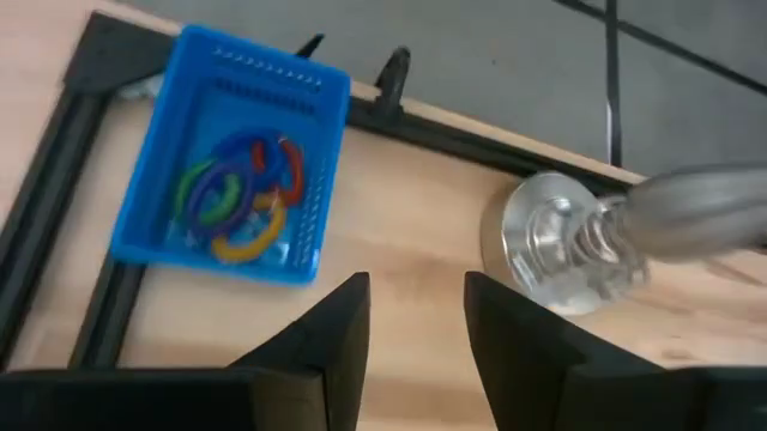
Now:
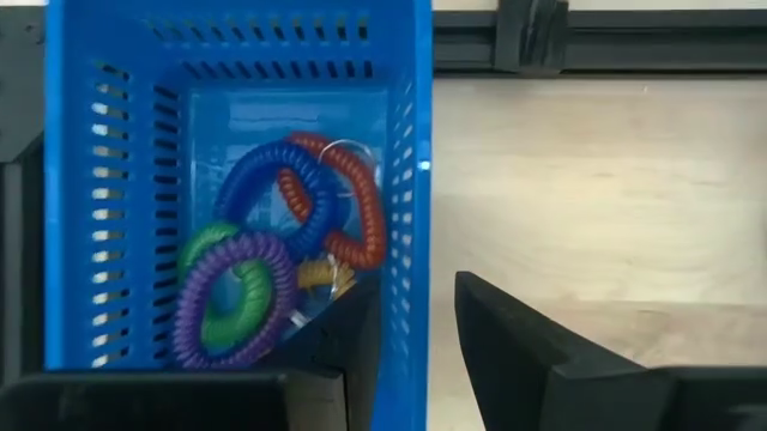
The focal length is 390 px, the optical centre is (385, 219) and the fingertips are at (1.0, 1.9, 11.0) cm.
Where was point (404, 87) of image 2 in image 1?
[327, 125]
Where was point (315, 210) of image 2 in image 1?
[270, 167]
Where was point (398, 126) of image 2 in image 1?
[320, 141]
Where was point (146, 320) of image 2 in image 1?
[155, 204]
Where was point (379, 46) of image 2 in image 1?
[321, 100]
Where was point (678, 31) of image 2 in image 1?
[450, 135]
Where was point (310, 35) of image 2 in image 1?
[293, 84]
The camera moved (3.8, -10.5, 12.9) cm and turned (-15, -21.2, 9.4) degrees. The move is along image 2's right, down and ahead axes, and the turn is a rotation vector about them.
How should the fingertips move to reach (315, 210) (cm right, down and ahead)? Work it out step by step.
Match in image 1: (270, 167)
Lens distortion: small
With the camera's turn undone = (270, 167) rotated by (15, 21.2, -9.4) degrees = (399, 69)
Disparity in y = 69 − 210 = -141 px
Pixels from centre = 69 − 219 = -150 px
Depth = (focal length × move down − pixels from centre × move ahead) ÷ disparity = (390 × (-10.5) − (-150) × 12.9) ÷ (-141) = (-4095 − (-1935)) ÷ (-141) = -2160 ÷ (-141) = 15.3 cm
Right of the camera = (x − centre x) × depth ÷ focal length = (315 − 385) × 15.3 ÷ 390 = -2.7 cm
Down from the camera = (y − centre y) × depth ÷ focal length = (210 − 219) × 15.3 ÷ 390 = -0.4 cm
Offset = (right, down, depth) − fingertips = (-2.7, -0.4, 15.3) − (1.0, 1.9, 11.0) = (-3.7, -2.3, 4.3) cm
Between the fingers? no
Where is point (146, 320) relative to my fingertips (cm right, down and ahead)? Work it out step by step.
Match in image 1: (155, 204)
Lens distortion: small
With the camera's turn undone = (155, 204) rotated by (15, 21.2, -9.4) degrees = (309, 130)
Disparity in y = 130 − 320 = -190 px
Pixels from centre = 130 − 219 = -89 px
Depth = (focal length × move down − pixels from centre × move ahead) ÷ disparity = (390 × (-10.5) − (-89) × 12.9) ÷ (-190) = (-4095 − (-1148.1)) ÷ (-190) = -2946.9 ÷ (-190) = 15.5 cm
Right of the camera = (x − centre x) × depth ÷ focal length = (146 − 385) × 15.5 ÷ 390 = -9.5 cm
Down from the camera = (y − centre y) × depth ÷ focal length = (320 − 219) × 15.5 ÷ 390 = 4.0 cm
Offset = (right, down, depth) − fingertips = (-9.5, 4.0, 15.5) − (1.0, 1.9, 11.0) = (-10.5, 2.1, 4.5) cm
Between the fingers? no
